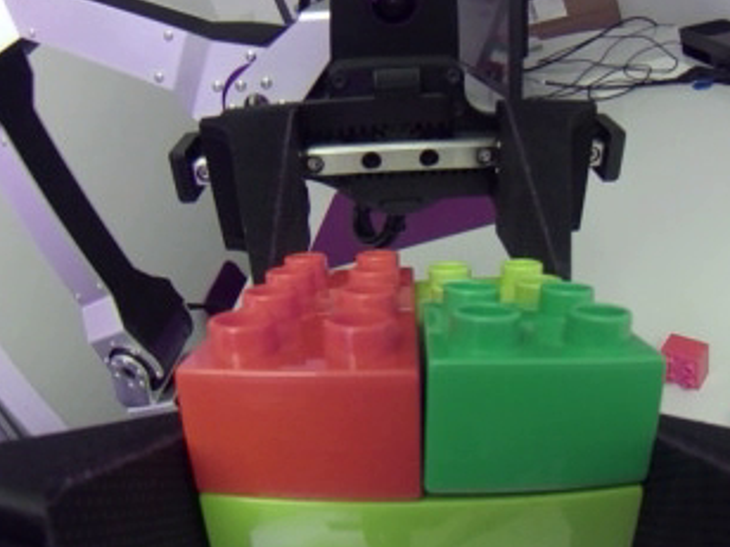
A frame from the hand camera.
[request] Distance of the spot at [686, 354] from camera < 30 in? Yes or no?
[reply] yes
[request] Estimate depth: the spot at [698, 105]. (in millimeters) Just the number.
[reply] 653
